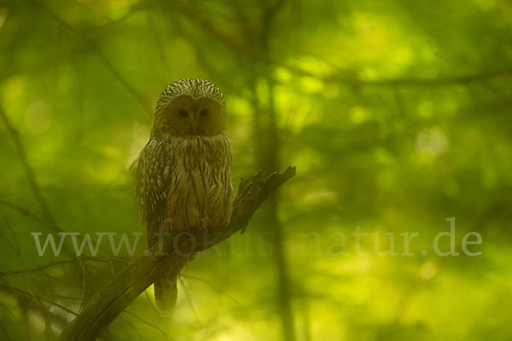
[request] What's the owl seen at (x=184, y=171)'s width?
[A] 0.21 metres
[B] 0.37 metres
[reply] A
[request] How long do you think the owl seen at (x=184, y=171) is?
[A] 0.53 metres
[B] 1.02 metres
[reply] A
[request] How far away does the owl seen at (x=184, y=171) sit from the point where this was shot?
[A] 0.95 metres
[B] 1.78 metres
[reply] B
